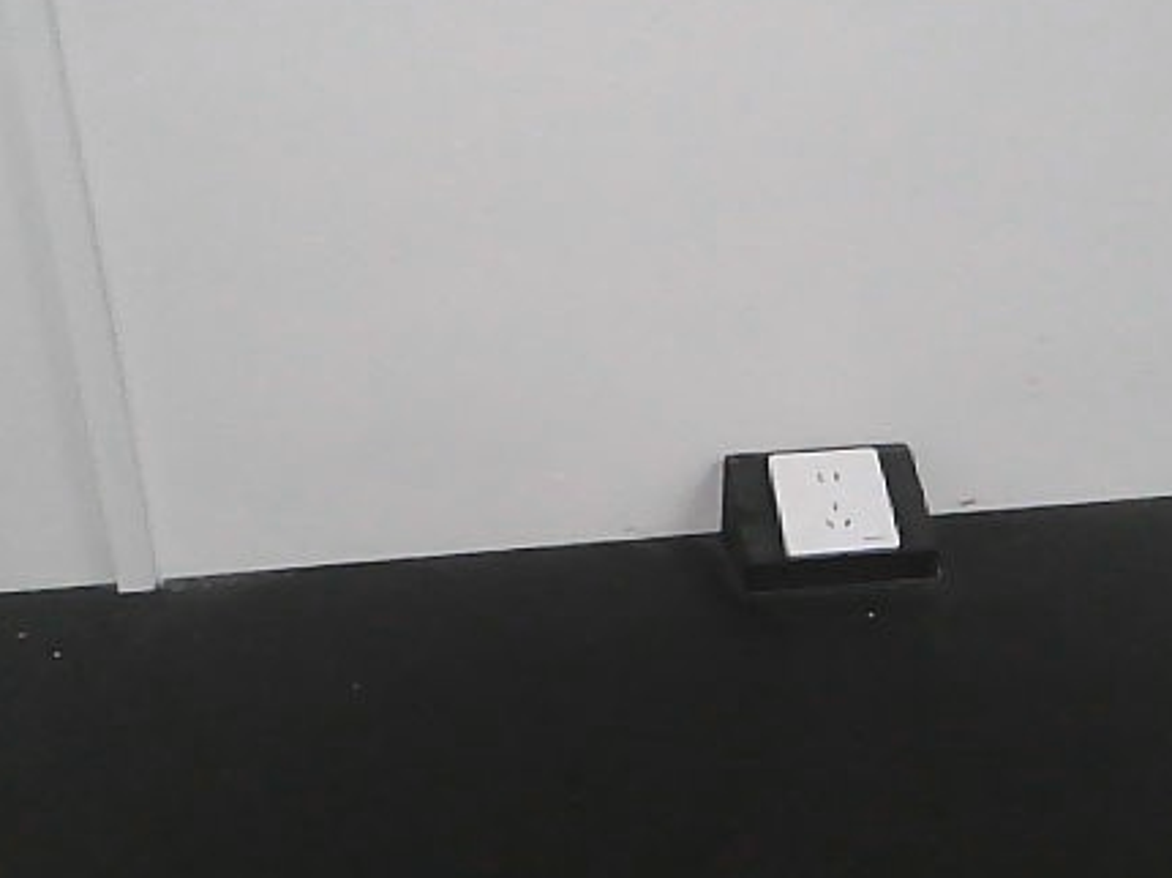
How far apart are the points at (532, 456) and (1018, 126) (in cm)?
42.6
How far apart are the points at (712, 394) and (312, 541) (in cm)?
32.0
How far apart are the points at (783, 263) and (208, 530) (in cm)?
46.6
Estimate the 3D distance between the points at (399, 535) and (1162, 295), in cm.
61.4
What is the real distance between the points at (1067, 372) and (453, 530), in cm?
48.9
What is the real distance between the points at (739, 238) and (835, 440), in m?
0.18
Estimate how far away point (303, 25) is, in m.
0.86
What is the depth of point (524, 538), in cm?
103.3
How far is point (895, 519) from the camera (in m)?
0.99
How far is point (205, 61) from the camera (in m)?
0.86
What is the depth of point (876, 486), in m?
1.00
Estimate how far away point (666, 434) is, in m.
1.02
